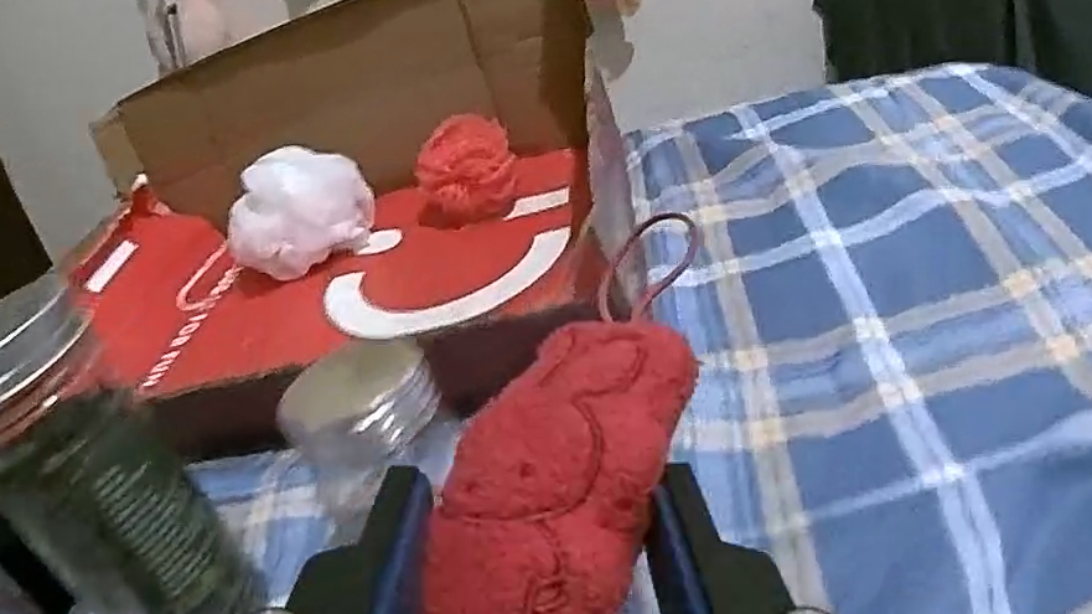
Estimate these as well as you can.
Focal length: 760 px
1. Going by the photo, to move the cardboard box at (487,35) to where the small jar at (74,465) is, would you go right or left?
left
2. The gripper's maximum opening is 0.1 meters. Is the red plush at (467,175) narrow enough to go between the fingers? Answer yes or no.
yes
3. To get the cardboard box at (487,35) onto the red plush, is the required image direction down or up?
down
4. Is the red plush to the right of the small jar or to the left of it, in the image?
right
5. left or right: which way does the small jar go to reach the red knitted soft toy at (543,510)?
right
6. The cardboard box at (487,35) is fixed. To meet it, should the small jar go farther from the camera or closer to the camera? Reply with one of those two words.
farther
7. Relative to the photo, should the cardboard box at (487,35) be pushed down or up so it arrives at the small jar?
down
